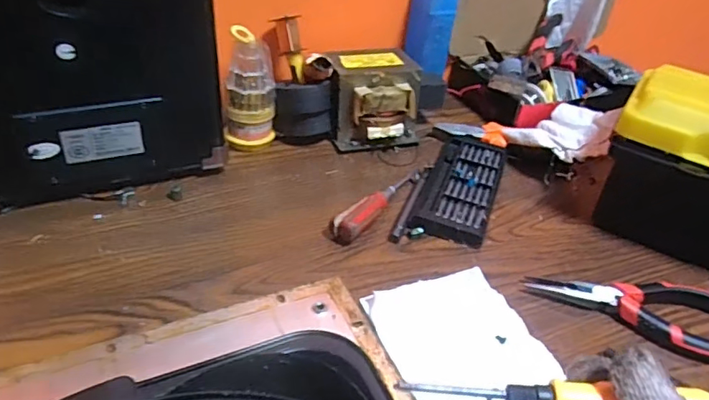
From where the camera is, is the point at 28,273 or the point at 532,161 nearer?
the point at 28,273

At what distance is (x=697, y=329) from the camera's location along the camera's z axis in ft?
1.340

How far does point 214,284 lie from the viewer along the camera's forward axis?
0.399 meters

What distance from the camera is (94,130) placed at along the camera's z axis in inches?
16.64

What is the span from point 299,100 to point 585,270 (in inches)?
12.02

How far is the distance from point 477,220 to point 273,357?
0.762 ft

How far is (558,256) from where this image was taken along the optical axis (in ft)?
1.487

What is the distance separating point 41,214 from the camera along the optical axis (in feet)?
1.449

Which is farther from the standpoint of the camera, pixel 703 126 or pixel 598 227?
pixel 598 227

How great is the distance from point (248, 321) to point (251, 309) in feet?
0.034

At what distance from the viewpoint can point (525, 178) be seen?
54.5 cm

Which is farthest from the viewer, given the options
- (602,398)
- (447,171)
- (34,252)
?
(447,171)

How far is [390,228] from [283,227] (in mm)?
92

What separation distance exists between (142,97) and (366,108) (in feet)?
0.686

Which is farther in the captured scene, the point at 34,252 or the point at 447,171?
the point at 447,171

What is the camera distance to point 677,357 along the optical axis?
0.384 metres

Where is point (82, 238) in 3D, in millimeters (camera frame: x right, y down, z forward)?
(-216, 30, 423)

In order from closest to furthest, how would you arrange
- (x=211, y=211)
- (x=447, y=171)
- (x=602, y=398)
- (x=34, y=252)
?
(x=602, y=398)
(x=34, y=252)
(x=211, y=211)
(x=447, y=171)

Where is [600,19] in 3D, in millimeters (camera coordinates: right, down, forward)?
(310, -227, 668)

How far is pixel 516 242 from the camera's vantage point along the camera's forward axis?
1.522 ft

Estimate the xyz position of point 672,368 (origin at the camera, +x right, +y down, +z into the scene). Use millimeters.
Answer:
(228, 121, 383)

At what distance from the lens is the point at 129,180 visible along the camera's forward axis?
46.1 cm

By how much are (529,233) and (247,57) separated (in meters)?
0.303
